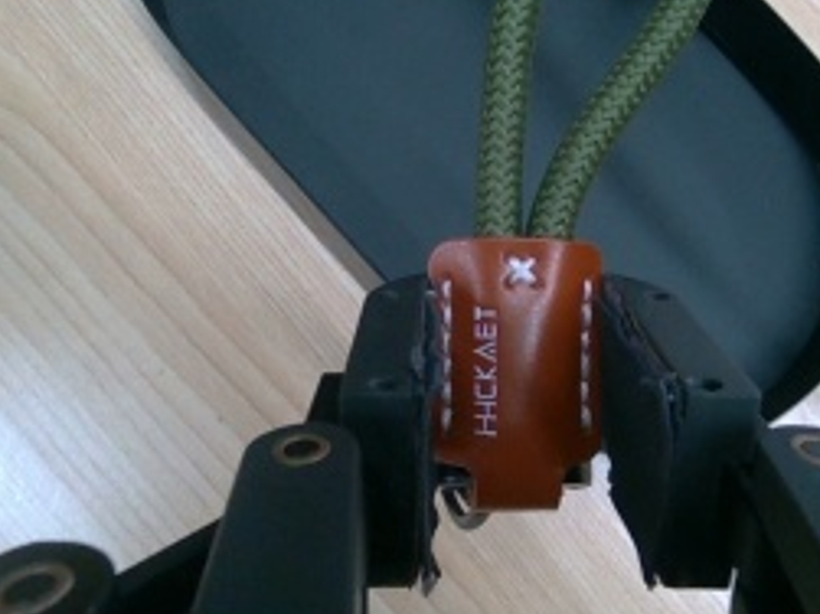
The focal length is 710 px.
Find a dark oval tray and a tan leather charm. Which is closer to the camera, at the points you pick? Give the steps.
Dark oval tray: at (321, 1), depth ≈ 26.2 cm
Tan leather charm: at (517, 409), depth ≈ 9.7 cm
Comparison: 9.7 < 26.2
Closer to the camera: tan leather charm
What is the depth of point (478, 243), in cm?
9.8
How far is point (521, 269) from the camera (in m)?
0.097
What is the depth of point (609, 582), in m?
0.239
